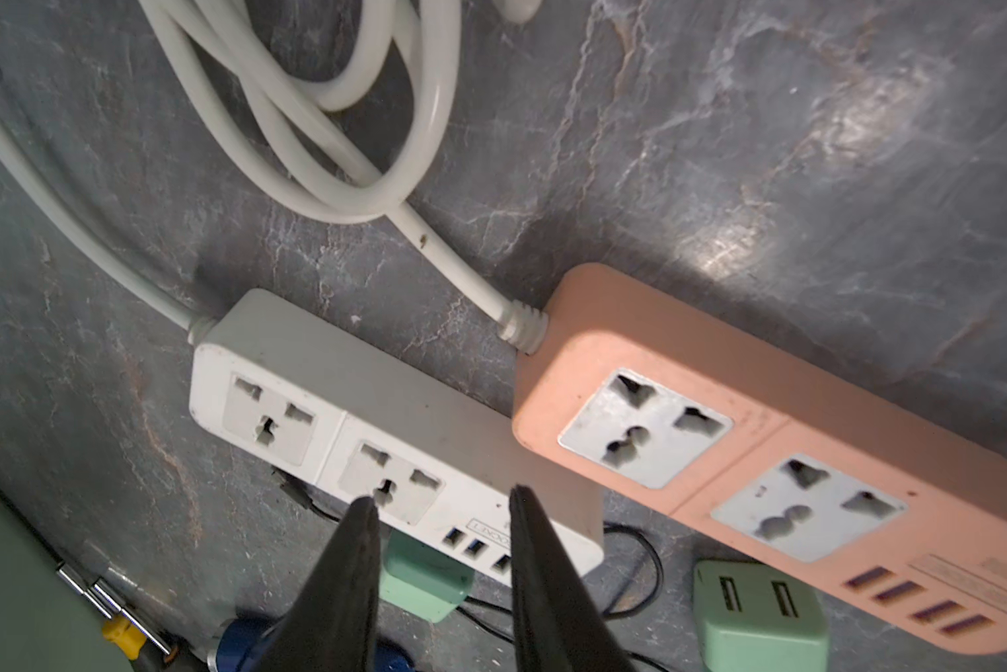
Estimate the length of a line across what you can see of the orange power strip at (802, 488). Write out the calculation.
Actual size ~ 5.7 cm
Edge pixels: (766, 563), (852, 385)
Apparent size = sqrt((852 - 766)**2 + (563 - 385)**2) = 198 px
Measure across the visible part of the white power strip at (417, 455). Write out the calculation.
Actual size ~ 16.1 cm
Edge pixels: (201, 342), (602, 552)
Apparent size = sqrt((602 - 201)**2 + (552 - 342)**2) = 453 px
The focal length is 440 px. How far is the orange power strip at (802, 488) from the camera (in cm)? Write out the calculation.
Depth = focal length * actual size / apparent size = 440 * 5.7 / 198 = 12.7 cm
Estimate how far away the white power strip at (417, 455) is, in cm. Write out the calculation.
Depth = focal length * actual size / apparent size = 440 * 16.1 / 453 = 15.6 cm
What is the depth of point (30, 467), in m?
0.321
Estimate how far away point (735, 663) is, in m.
0.175
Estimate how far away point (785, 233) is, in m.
0.118
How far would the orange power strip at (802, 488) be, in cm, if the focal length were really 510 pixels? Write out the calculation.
Depth = focal length * actual size / apparent size = 510 * 5.7 / 198 = 14.7 cm
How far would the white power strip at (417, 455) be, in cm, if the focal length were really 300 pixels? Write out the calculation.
Depth = focal length * actual size / apparent size = 300 * 16.1 / 453 = 10.7 cm
